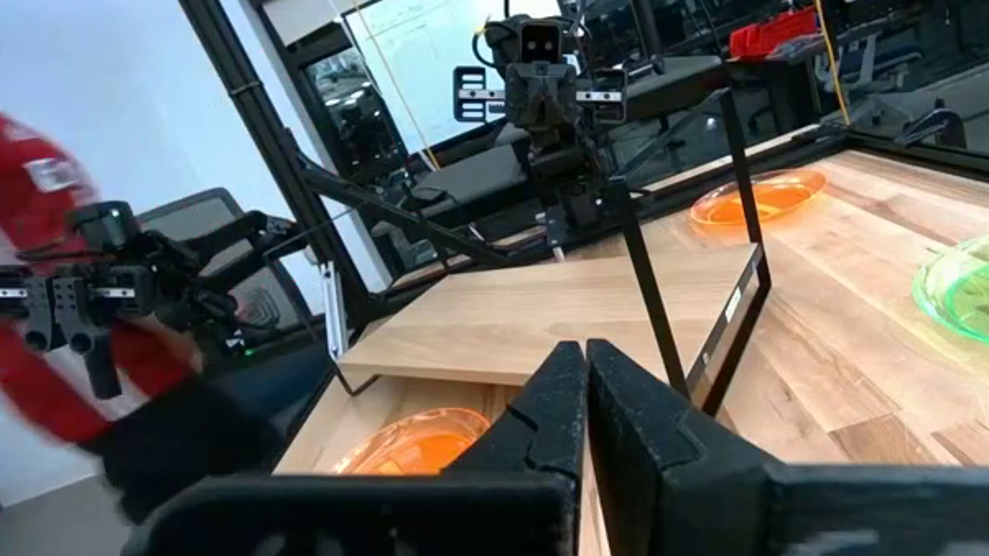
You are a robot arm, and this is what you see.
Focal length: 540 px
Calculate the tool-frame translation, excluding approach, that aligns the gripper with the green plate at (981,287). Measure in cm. 30.5 cm right; 8.5 cm down.
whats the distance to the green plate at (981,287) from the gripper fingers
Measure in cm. ~40.3 cm.
